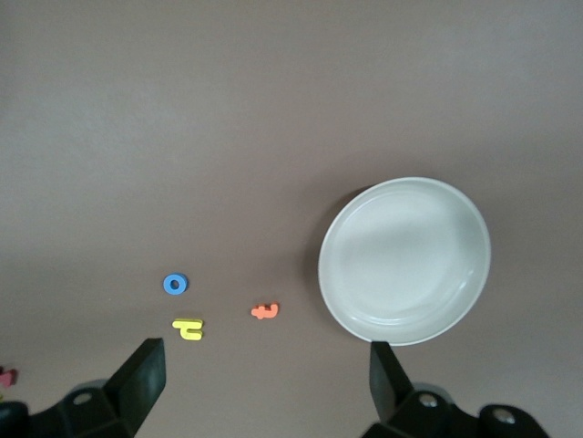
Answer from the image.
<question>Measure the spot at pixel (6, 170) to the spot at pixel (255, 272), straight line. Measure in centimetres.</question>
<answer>About 28.5cm</answer>
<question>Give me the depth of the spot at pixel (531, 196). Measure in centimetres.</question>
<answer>About 41.2cm</answer>
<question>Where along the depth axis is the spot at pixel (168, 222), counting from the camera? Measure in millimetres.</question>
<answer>About 391mm</answer>
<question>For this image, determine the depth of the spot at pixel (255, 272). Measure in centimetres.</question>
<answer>About 41.0cm</answer>
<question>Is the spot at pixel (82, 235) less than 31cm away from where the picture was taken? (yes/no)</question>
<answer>No</answer>
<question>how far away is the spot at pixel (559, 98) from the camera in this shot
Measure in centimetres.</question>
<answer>About 39.0cm</answer>
